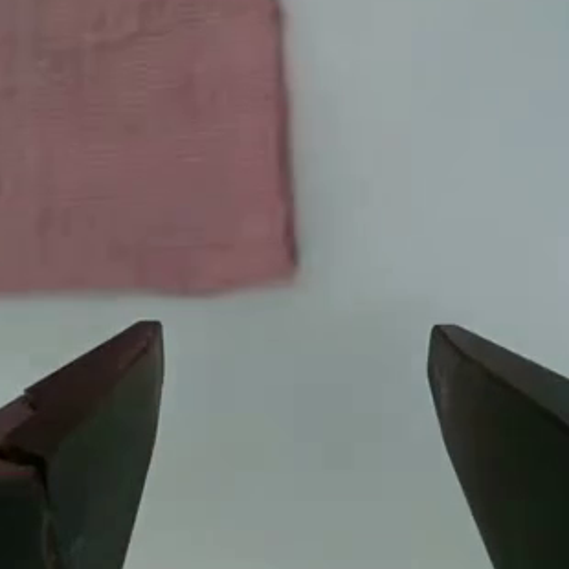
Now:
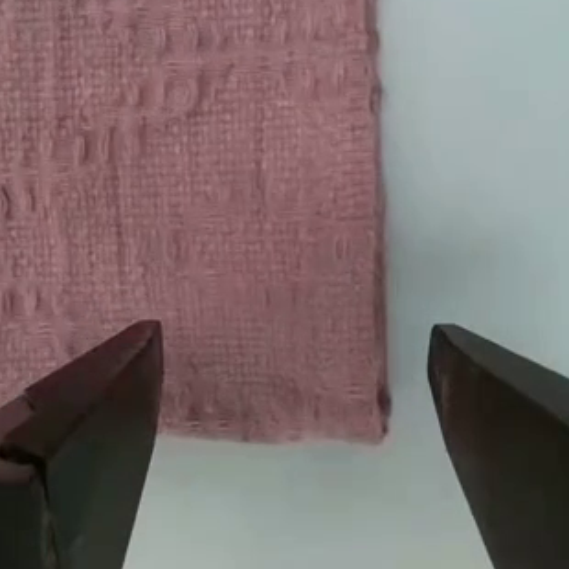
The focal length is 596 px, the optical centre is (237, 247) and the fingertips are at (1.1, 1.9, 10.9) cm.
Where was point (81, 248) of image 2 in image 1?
[50, 143]
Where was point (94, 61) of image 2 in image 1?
out of view
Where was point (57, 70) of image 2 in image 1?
[33, 0]
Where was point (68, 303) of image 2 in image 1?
[39, 187]
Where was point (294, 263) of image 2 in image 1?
[218, 152]
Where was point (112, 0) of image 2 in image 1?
out of view
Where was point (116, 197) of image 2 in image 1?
[79, 102]
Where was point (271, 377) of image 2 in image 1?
[198, 237]
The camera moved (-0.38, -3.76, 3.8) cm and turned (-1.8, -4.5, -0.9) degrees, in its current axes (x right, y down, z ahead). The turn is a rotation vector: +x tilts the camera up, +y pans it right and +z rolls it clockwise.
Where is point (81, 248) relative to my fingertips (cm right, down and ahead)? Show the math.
Same point in image 1: (50, 143)
Lens distortion: small
Corrected for the turn = (50, 143) rotated by (1.8, 4.5, 0.9) degrees = (101, 123)
Shift in y = 123 - 248 = -125 px
Pixels from centre = 123 - 247 = -124 px
Depth = (focal length × move down - pixels from centre × move ahead) / shift = (596 × (-3.76) - (-124) × 3.8) / (-125) = (-2240.96 - (-471.2)) / (-125) = -1769.76 / (-125) = 14.2 cm
Right of the camera = (x - centre x) × depth / focal length = (81 - 237) × 14.2 / 596 = -3.7 cm
Down from the camera = (y - centre y) × depth / focal length = (248 - 247) × 14.2 / 596 = 0.0 cm
Offset = (right, down, depth) - fingertips = (-3.7, 0.0, 14.2) - (1.1, 1.9, 10.9) = (-4.8, -1.9, 3.3) cm
Is that point where the fingertips would close? no
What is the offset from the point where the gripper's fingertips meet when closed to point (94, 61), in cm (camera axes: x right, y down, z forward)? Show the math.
Same point in image 1: out of view, so can't triangulate
Estimated depth ≈ 13.5 cm
Right of the camera = (x - centre x) × depth / focal length = (94 - 237) × 13.5 / 596 = -3.2 cm
Down from the camera = (y - centre y) × depth / focal length = (61 - 247) × 13.5 / 596 = -4.2 cm
Offset = (right, down, depth) - fingertips = (-3.2, -4.2, 13.5) - (1.1, 1.9, 10.9) = (-4.3, -6.1, 2.6) cm
Is that point where the fingertips would close? no
